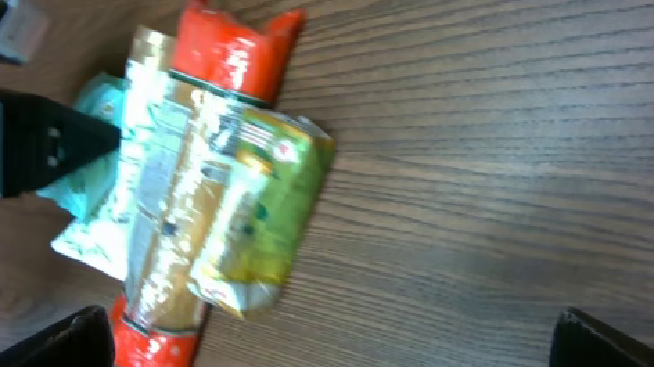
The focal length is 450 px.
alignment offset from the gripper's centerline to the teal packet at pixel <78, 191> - 20.6 cm left / 9.7 cm down
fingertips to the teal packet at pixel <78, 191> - 33.6 cm
